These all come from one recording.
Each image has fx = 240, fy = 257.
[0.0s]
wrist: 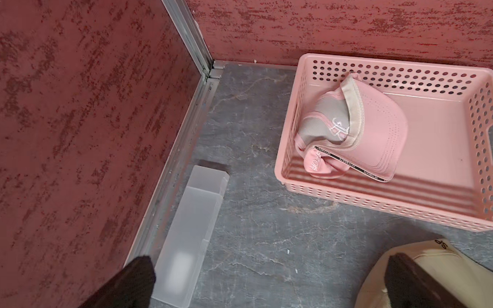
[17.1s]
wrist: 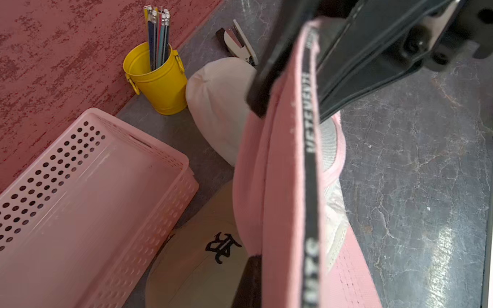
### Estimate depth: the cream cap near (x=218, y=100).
about 39.9 cm

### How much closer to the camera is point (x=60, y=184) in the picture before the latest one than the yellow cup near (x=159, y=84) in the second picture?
10.4 cm

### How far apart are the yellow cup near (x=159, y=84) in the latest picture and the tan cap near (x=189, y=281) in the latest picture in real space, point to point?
about 33.2 cm

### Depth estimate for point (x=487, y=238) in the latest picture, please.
about 33.0 cm

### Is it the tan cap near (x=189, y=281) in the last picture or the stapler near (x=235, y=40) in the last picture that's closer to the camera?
the tan cap

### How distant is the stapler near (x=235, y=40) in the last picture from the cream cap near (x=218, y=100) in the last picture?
about 26.5 cm

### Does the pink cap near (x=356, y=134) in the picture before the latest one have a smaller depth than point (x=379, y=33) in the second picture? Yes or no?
no

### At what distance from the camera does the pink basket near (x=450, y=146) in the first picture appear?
about 41.4 cm

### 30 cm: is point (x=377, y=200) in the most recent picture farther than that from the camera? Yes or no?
yes

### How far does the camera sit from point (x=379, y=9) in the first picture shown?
about 40.0 cm

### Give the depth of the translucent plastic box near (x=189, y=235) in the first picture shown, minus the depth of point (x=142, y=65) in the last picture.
-7.6 cm

